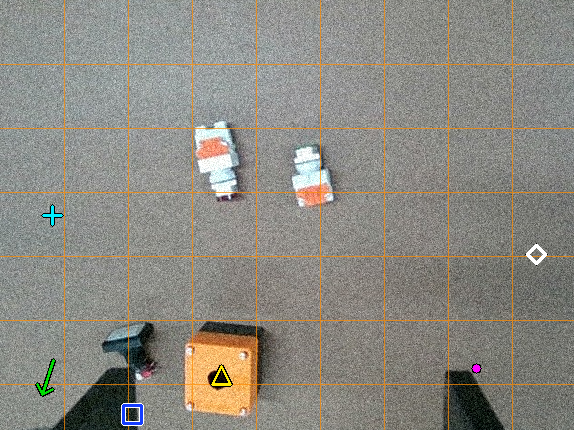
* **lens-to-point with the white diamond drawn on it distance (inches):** 21.5
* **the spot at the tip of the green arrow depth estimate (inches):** 26.7
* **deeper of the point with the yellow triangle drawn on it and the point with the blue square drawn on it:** point with the yellow triangle drawn on it
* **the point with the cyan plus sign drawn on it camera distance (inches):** 24.9
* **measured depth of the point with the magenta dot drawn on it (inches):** 22.8
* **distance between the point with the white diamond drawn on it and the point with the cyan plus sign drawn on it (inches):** 21.7
